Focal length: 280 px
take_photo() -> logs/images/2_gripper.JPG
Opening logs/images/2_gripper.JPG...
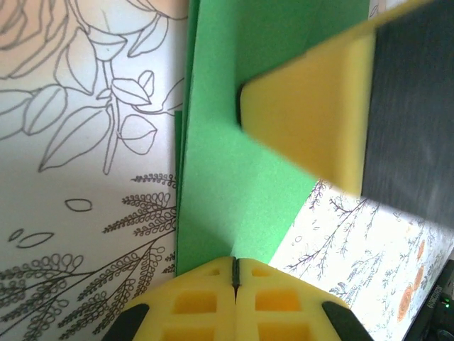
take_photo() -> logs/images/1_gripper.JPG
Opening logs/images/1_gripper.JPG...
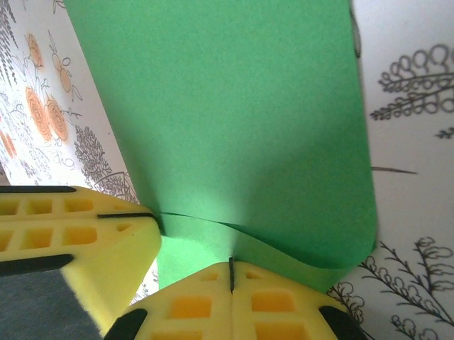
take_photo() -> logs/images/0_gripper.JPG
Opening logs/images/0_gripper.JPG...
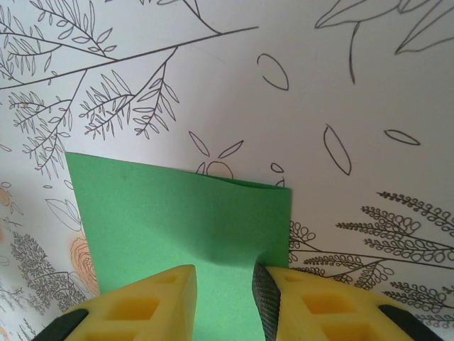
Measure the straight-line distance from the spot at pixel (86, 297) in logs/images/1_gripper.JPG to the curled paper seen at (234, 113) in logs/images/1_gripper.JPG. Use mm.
They're about 70 millimetres apart.
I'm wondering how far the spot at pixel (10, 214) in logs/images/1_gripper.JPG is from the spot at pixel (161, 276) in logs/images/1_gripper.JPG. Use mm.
approx 71 millimetres
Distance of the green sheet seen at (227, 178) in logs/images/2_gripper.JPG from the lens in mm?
Its depth is about 85 millimetres.
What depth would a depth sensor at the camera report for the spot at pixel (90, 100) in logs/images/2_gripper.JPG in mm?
It's roughly 58 millimetres from the lens.
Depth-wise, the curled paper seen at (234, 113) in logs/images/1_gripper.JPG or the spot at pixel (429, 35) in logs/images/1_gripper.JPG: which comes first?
Should be the spot at pixel (429, 35) in logs/images/1_gripper.JPG.
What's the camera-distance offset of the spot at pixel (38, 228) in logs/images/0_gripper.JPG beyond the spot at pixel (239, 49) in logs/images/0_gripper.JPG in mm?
Close to 84 millimetres.
